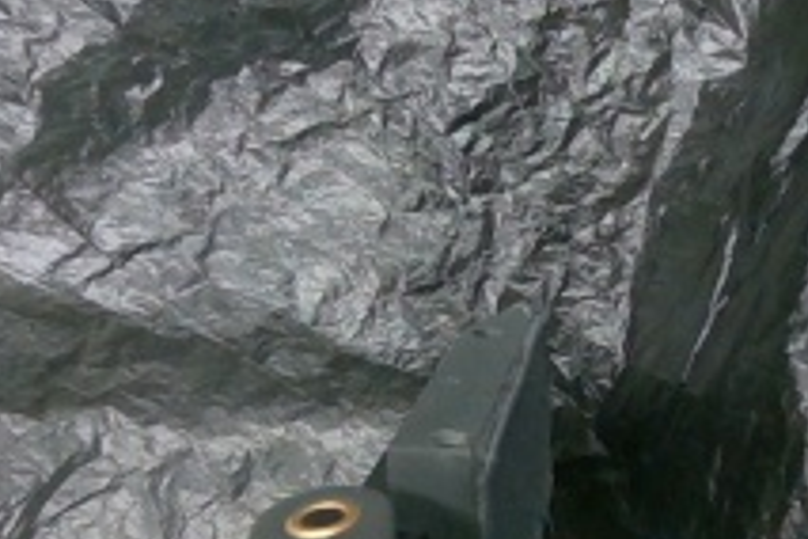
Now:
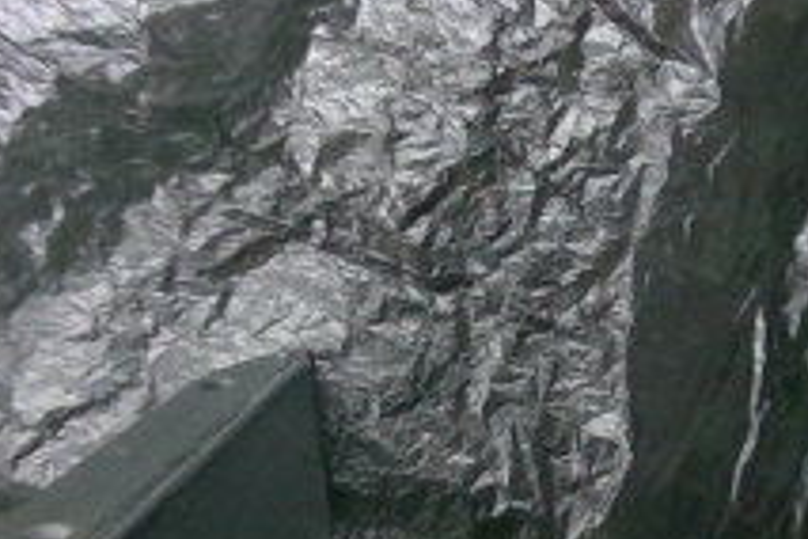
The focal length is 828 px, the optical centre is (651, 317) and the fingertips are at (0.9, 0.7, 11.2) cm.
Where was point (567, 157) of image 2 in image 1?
[603, 94]
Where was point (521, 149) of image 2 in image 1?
[563, 80]
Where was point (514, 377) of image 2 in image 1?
[528, 279]
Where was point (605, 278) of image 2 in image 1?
[622, 206]
